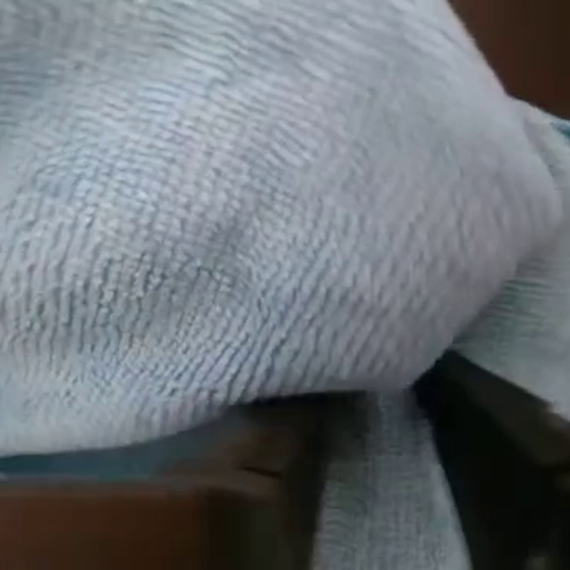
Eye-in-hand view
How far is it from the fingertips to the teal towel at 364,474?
2.0 cm

